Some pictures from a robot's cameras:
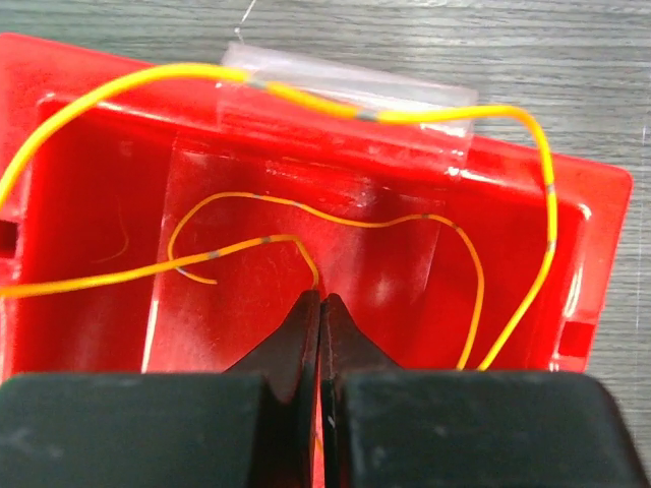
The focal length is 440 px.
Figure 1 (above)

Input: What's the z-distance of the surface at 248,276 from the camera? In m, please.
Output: About 0.158 meters from the camera.
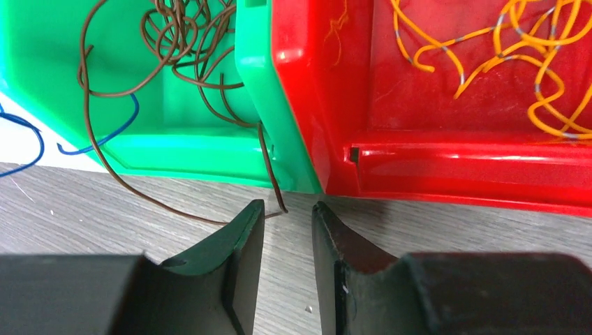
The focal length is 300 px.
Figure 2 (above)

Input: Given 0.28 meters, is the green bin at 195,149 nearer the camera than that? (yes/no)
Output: yes
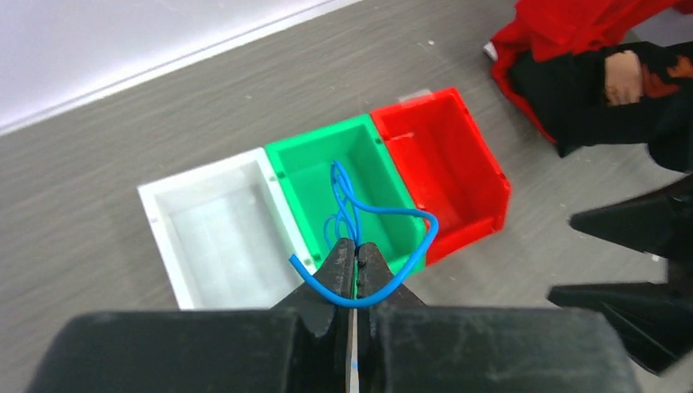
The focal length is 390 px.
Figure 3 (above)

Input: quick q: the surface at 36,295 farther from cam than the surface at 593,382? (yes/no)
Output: yes
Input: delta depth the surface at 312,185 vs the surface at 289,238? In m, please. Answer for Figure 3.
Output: About 0.097 meters.
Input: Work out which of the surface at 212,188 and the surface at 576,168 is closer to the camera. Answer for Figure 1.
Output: I'd say the surface at 576,168.
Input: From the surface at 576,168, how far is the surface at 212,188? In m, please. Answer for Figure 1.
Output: About 0.111 meters.
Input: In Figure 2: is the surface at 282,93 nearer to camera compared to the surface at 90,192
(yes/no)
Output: yes
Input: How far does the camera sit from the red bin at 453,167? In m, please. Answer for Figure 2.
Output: 0.091 meters or so.
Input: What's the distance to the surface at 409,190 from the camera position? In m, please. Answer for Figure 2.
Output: Roughly 0.101 meters from the viewpoint.
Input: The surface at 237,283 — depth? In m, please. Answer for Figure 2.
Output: The camera is 0.073 meters from the surface at 237,283.
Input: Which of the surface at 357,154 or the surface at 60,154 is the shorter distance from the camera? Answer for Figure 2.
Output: The surface at 357,154, by the look of it.
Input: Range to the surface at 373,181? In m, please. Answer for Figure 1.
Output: Its depth is about 0.153 meters.
